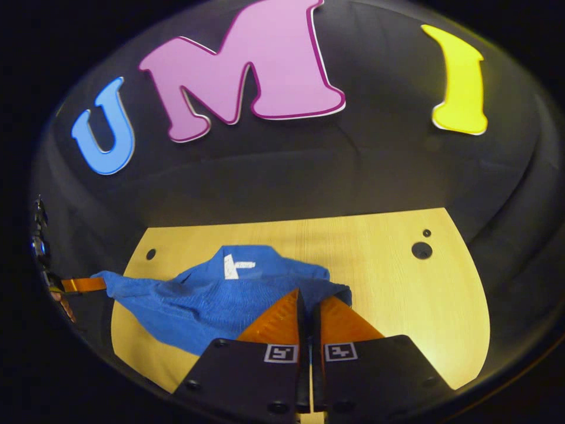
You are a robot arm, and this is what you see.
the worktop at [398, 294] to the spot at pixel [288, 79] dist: 19.5 inches
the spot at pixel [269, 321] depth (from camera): 3.7 inches
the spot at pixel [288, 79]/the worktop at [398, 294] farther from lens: the worktop at [398, 294]
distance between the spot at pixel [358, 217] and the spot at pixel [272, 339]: 18.5 inches
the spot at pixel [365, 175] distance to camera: 14.7 inches
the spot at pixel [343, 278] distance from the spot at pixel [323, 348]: 13.3 inches
